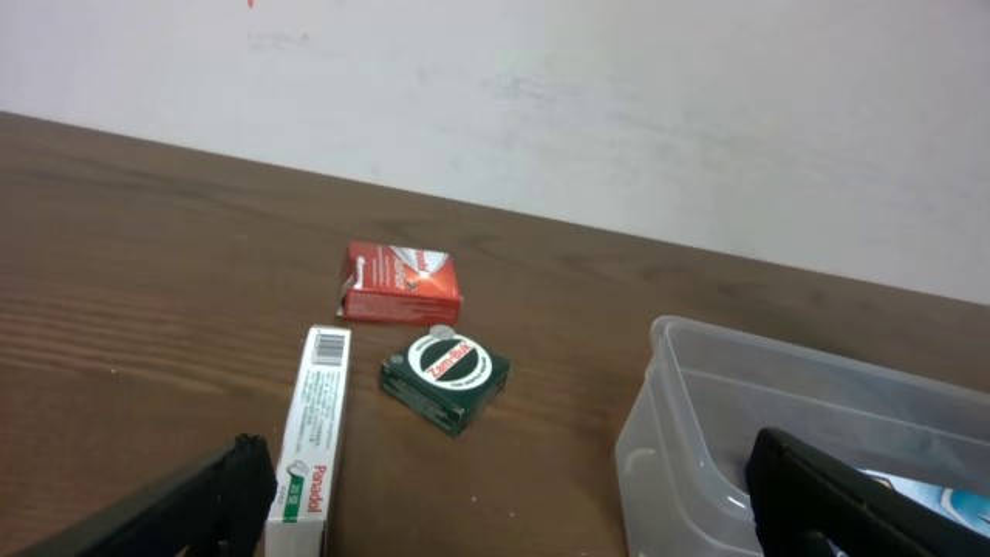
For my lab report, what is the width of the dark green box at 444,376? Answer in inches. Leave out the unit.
2.5
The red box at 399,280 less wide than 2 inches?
no
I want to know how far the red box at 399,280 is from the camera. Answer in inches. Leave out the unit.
15.2
